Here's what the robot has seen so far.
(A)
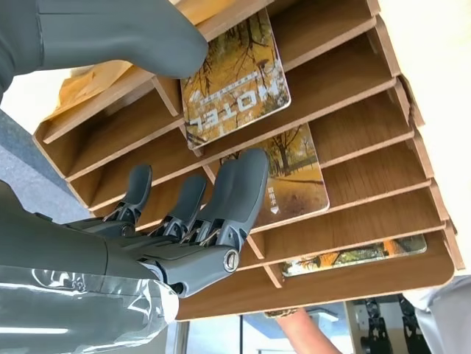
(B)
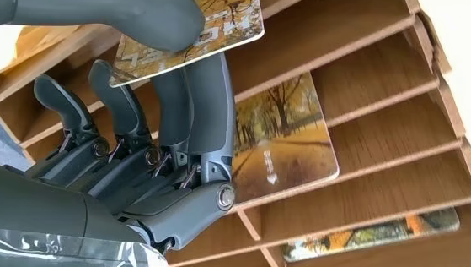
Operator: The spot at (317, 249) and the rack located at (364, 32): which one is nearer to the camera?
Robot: the rack located at (364, 32)
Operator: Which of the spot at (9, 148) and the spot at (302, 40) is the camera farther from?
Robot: the spot at (9, 148)
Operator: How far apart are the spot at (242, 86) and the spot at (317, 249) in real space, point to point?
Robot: roughly 9.4 cm
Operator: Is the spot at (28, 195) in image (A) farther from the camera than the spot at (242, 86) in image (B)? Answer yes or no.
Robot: yes
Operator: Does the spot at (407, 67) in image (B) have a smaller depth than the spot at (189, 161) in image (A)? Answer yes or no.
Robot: yes
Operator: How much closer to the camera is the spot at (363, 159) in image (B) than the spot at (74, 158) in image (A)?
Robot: 4.6 cm
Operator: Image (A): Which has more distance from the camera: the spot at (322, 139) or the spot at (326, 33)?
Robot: the spot at (322, 139)
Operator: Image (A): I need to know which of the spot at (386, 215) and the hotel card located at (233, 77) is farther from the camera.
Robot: the spot at (386, 215)
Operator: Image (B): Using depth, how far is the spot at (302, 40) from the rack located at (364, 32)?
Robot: roughly 2.4 cm
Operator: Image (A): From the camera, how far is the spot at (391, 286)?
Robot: roughly 17.3 cm
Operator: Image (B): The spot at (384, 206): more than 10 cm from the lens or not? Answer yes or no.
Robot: yes
